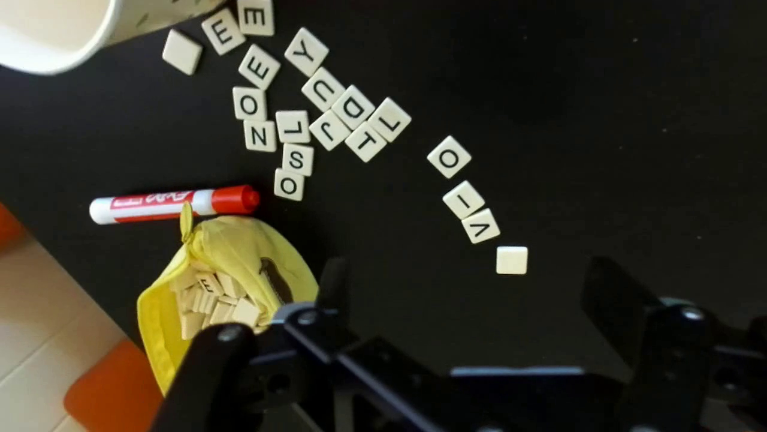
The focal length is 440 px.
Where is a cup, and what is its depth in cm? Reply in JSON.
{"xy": [129, 24], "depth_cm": 15.8}
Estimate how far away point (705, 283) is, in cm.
27.3
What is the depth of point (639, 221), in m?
0.261
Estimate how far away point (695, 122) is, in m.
0.232
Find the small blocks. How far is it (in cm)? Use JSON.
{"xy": [353, 108], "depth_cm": 25.6}
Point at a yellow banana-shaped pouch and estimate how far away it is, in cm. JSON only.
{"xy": [257, 246], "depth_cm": 27.6}
